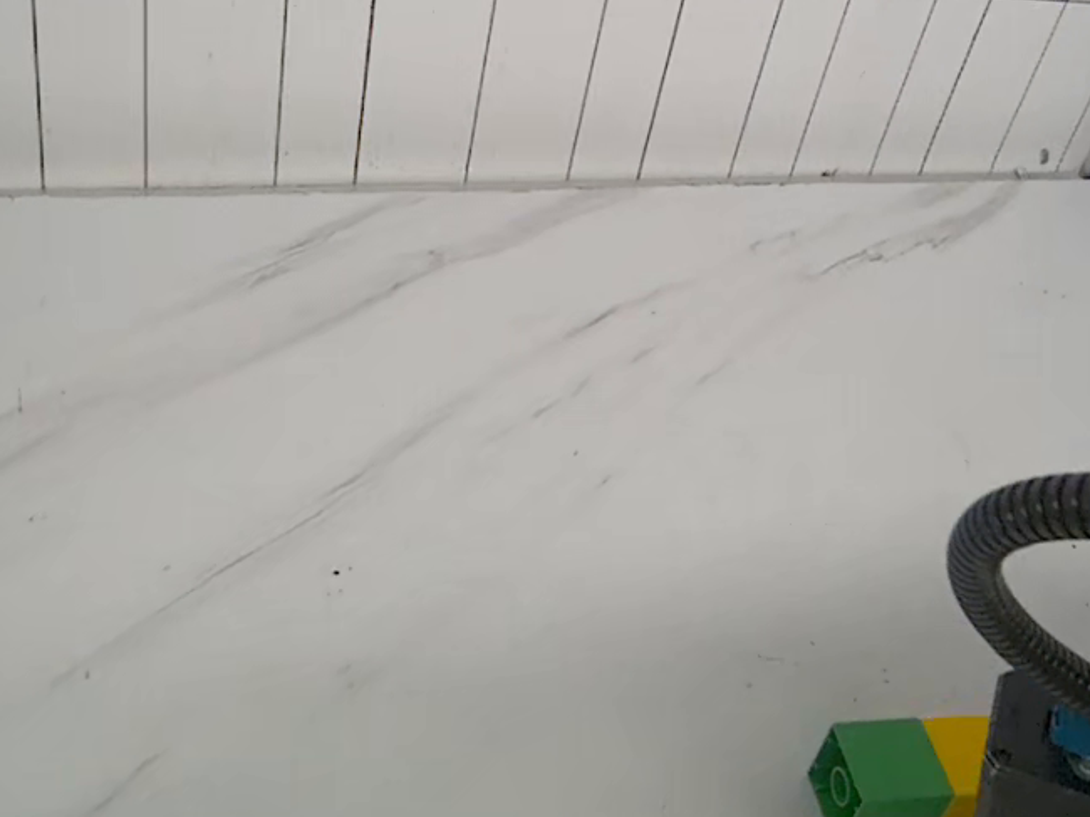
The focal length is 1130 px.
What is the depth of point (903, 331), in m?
0.699
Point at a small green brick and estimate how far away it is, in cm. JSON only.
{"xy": [879, 775], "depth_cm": 41.4}
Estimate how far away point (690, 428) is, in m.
0.584
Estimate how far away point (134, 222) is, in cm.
61.2
